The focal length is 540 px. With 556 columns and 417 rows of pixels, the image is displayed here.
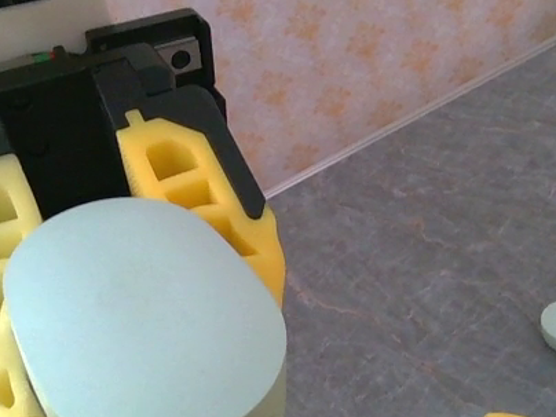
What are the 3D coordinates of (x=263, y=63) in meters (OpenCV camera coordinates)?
(-0.019, -0.190, 0.722)

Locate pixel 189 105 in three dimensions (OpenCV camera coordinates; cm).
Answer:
(-2.3, -2.7, 14.1)

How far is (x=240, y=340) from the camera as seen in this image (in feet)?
0.271

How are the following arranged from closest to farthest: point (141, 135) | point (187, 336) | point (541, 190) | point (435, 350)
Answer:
point (187, 336) < point (141, 135) < point (435, 350) < point (541, 190)

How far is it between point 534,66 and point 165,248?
75.6 centimetres

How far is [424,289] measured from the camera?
52.5 cm

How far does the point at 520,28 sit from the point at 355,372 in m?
0.615

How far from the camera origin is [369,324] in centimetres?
51.8

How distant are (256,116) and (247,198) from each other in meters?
0.643

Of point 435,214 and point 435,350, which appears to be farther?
point 435,214

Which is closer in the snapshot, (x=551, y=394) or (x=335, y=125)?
(x=551, y=394)

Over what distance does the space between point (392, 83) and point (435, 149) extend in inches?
6.62

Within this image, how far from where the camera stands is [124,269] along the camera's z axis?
9.1 cm

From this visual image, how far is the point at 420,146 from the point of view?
0.691m

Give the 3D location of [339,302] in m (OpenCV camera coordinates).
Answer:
(0.063, 0.097, 0.552)

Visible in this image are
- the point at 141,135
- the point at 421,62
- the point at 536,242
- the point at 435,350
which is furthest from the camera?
the point at 421,62

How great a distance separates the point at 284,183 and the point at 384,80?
0.217 metres

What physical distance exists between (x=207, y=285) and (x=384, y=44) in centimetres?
73.5

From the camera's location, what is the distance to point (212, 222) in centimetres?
12.0

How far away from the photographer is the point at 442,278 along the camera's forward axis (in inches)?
20.76

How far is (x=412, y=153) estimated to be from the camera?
68.7cm

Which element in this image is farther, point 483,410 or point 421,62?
point 421,62

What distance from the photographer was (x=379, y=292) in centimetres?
54.2
